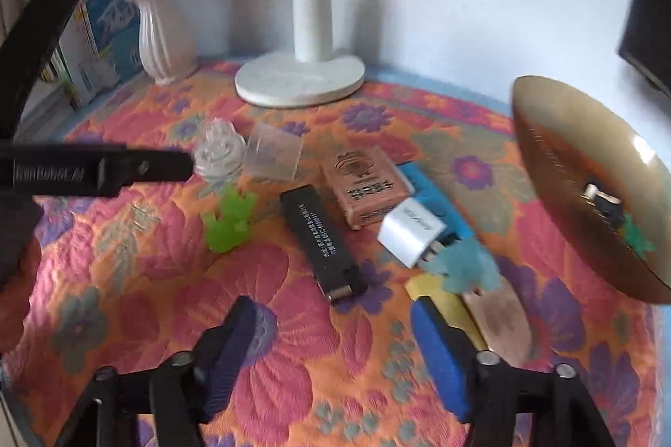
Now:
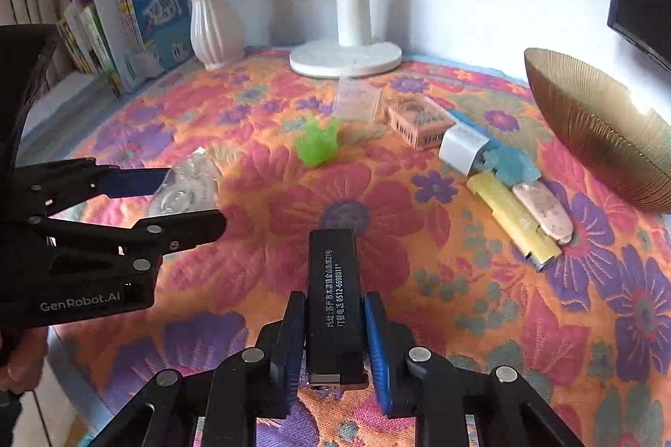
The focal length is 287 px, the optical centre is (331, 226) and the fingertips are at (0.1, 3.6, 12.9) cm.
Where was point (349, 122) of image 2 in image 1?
[278, 182]
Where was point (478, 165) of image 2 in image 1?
[423, 264]
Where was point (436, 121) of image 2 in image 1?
[380, 191]
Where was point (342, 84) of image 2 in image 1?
[263, 135]
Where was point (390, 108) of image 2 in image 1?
[325, 169]
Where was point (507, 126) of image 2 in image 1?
[478, 181]
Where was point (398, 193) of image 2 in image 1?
[315, 297]
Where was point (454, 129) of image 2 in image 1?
[399, 211]
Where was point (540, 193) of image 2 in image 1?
[499, 299]
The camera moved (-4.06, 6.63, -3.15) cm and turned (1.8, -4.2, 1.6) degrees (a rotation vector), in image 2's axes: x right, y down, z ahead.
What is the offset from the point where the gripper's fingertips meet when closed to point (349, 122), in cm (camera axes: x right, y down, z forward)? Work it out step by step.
In image 1: (278, 182)
Lens distortion: small
Corrected for the turn = (278, 182) rotated by (-1.8, 4.2, -1.6) degrees = (299, 193)
Shift in y = 193 - 122 = 71 px
Pixels from centre = 193 - 226 = -33 px
Depth = (focal length * move down - pixels from centre * move ahead) / shift = (287 * 6.63 - (-33) * (-3.15)) / 71 = (1902.81 - 103.95) / 71 = 1798.86 / 71 = 25.3 cm
Right of the camera: about 1.7 cm
Down from the camera: about -9.7 cm
From the fingertips = (right, down, depth) - fingertips = (1.7, -9.7, 25.3) - (0.1, 3.6, 12.9) = (1.6, -13.3, 12.4) cm
Would the fingertips close on that exact spot? no
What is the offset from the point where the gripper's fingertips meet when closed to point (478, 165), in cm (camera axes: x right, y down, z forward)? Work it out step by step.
In image 1: (423, 264)
Lens distortion: too large to triangulate
Estimated depth: about 17.7 cm
Right of the camera: about 10.2 cm
Down from the camera: about -4.2 cm
From the fingertips = (right, down, depth) - fingertips = (10.2, -4.2, 17.7) - (0.1, 3.6, 12.9) = (10.1, -7.8, 4.8) cm
Would the fingertips close on that exact spot? no
